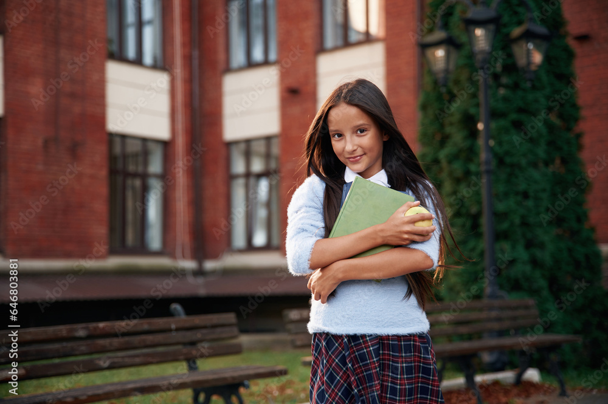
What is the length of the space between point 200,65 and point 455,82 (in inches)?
315

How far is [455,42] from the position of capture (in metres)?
7.69

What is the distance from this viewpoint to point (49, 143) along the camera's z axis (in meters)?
11.8

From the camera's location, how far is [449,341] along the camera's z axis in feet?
25.2

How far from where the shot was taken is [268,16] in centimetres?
1441

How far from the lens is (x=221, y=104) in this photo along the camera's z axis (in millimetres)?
14492

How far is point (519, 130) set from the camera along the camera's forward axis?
7.92m

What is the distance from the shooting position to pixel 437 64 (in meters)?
7.68

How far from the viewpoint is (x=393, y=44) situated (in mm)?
12391

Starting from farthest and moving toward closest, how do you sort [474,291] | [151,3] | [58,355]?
[151,3], [474,291], [58,355]

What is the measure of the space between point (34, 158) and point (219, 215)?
4304 millimetres

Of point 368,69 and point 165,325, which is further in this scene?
point 368,69

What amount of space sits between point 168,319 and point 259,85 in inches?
395

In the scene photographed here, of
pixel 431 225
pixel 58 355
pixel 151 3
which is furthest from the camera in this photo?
pixel 151 3

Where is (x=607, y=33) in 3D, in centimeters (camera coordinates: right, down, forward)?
(490, -273, 1025)

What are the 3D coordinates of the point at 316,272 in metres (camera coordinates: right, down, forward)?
(0.04, 0.24, 2.15)

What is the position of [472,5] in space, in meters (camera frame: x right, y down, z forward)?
(1.99, -2.33, 7.53)

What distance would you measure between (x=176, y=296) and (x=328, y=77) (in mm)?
5416

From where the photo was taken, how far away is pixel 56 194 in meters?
11.9

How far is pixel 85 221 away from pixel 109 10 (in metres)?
4.56

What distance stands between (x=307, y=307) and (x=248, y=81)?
5177mm

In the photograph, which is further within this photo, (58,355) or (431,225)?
(58,355)

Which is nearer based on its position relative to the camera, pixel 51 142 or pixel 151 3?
pixel 51 142
